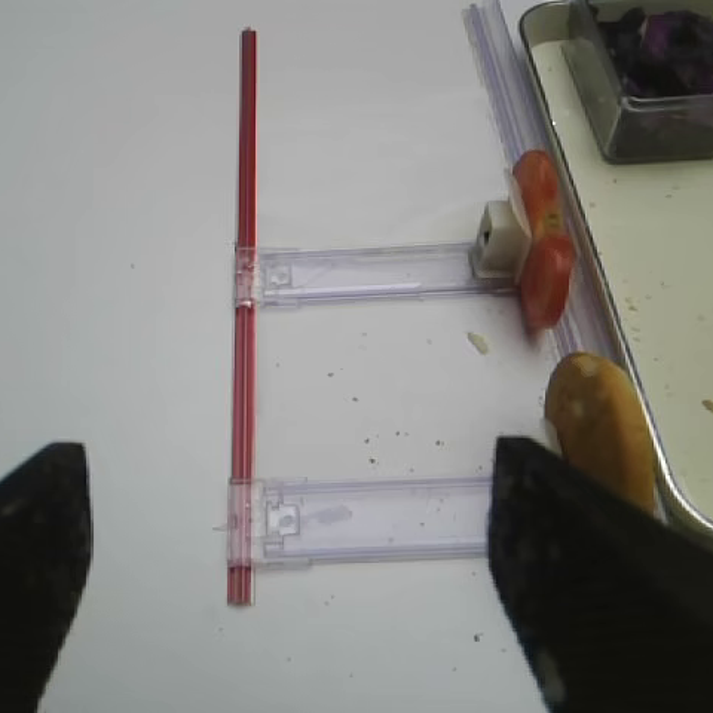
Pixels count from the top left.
Operator: Would the gripper have to move left or right to meet the tomato slice at (548, 266)?
Robot: right
Operator: How far does the camera sit from the tomato slice at (548, 266) (cm)?
Robot: Close to 34.1 centimetres.
